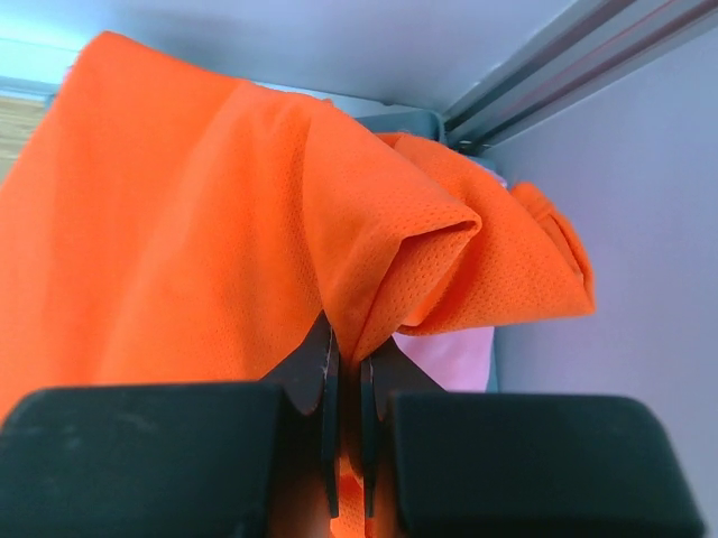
Which of these two is further from the camera: point <286, 254>, point <71, 420>?
[A] point <71, 420> [B] point <286, 254>
[B] point <286, 254>
Along the viewing direction, how far away is point <169, 274>?
[A] 15.4 centimeters [B] 52.5 centimeters [C] 96.8 centimeters [D] 28.5 centimeters
[A] 15.4 centimeters
Depth ordering question: point <119, 371> in front of point <475, 348> relative to the camera?
[A] Yes [B] No
[A] Yes
